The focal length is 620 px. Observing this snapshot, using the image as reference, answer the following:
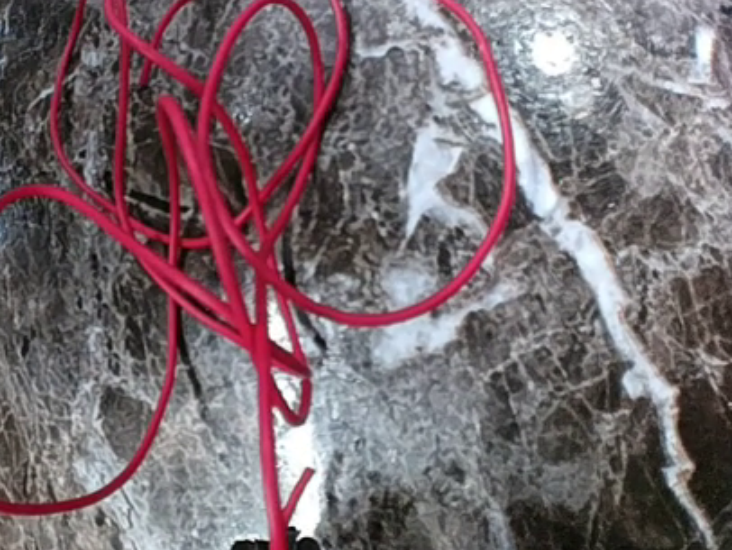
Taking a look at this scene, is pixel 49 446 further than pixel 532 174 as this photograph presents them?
Yes

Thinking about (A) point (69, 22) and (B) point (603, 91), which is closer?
(B) point (603, 91)

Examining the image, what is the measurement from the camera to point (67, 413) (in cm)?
13.0

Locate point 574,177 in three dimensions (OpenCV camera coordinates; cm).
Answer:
(3.6, -1.6, 10.1)

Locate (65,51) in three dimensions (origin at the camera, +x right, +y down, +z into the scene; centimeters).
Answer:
(-7.7, -5.9, 14.1)

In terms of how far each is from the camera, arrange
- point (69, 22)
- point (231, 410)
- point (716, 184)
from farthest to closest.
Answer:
1. point (69, 22)
2. point (231, 410)
3. point (716, 184)

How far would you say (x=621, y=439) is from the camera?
9.5 cm

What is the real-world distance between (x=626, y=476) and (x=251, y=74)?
104 mm

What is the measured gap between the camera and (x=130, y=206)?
5.07 inches

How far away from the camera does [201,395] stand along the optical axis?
11.9 centimetres

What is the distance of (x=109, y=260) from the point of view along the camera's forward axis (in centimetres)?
13.0

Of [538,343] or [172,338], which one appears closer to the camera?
[538,343]

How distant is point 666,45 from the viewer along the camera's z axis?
9.6 centimetres

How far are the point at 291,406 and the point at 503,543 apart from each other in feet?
0.152

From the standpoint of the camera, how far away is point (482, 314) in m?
0.104

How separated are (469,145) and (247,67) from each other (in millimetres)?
50

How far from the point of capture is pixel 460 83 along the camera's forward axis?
0.108 metres

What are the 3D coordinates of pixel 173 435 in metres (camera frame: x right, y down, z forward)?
(-0.039, 0.034, 0.121)

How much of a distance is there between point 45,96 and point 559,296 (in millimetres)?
132

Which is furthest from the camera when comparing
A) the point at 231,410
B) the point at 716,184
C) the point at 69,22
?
the point at 69,22

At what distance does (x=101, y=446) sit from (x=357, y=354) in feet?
0.211

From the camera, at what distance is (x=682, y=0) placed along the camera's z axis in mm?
96

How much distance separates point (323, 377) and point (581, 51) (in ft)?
0.246
